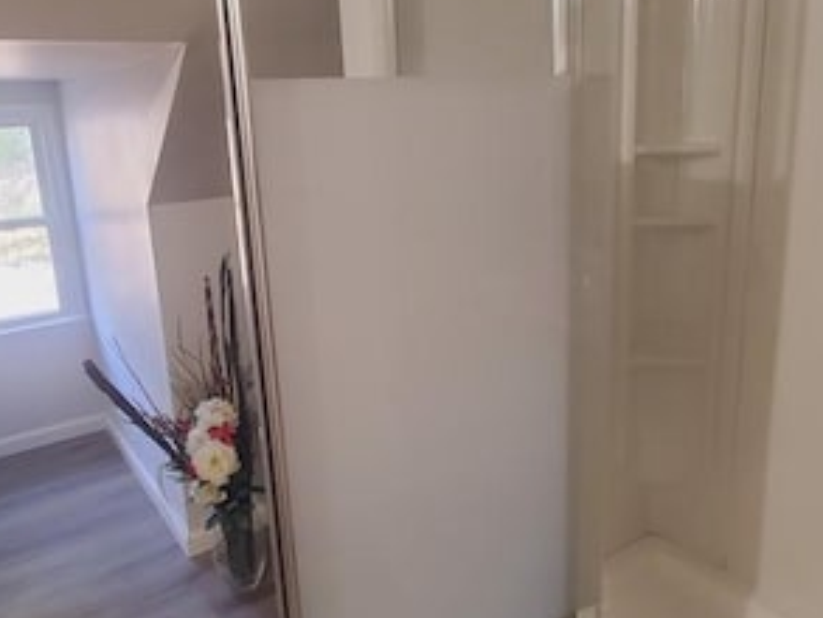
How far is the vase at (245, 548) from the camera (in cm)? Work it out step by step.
Edge pixels: (238, 502), (250, 593)
True size ≈ 28.6 cm
Size in the image = √((250 - 238)² + (593 - 502)²) = 92 px
Focal length ≈ 720 px
Depth = focal length · true size / size in the image = 720 · 28.6 / 92 = 223.8 cm
